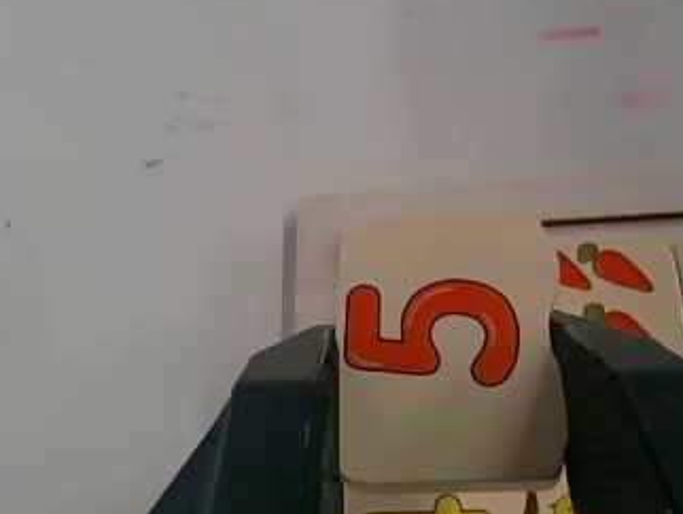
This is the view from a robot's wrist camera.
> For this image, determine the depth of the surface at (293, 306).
14.7 cm
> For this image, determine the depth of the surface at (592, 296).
13.7 cm
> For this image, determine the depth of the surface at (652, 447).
6.9 cm
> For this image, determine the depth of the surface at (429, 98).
16.3 cm
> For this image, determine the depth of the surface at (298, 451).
7.3 cm
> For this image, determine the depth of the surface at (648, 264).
13.9 cm
